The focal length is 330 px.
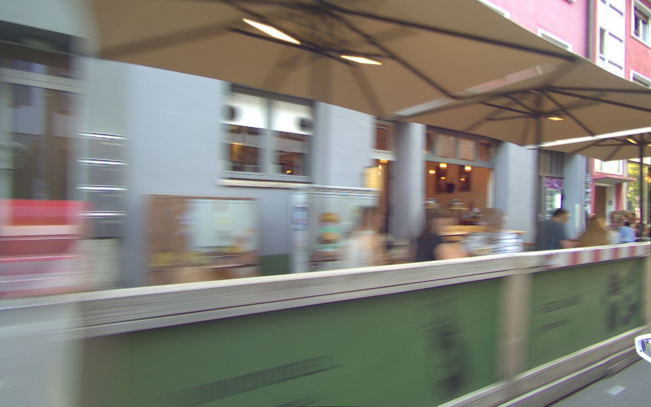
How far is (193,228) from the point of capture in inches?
183

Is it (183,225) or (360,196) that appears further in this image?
(360,196)

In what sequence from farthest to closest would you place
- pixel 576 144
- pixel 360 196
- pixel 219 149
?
pixel 576 144, pixel 360 196, pixel 219 149

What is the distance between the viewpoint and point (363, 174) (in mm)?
6406

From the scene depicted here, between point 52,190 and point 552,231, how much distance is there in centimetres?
718

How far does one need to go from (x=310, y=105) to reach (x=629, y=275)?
3689mm

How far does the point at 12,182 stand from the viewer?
4512mm

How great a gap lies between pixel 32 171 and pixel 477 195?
1084cm

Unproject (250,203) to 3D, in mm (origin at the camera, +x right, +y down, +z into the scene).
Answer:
(-1173, -38, 5063)

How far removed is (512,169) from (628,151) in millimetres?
2406

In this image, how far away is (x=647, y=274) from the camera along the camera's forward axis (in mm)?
3860

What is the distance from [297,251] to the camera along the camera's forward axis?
5503mm

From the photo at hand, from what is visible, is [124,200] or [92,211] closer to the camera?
[92,211]

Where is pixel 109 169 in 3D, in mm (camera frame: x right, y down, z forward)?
(-2789, -448, 4249)

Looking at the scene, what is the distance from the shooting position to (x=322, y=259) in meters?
5.52

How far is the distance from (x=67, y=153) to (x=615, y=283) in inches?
271

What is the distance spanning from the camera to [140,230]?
4400mm

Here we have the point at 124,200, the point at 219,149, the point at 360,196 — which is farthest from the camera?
the point at 360,196

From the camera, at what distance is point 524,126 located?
5875 millimetres

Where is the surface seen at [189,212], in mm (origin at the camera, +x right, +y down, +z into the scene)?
(-1927, 86, 4623)

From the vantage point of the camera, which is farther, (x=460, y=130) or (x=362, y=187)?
(x=362, y=187)

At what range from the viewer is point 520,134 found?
20.6 ft

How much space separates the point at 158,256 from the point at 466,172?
9756mm
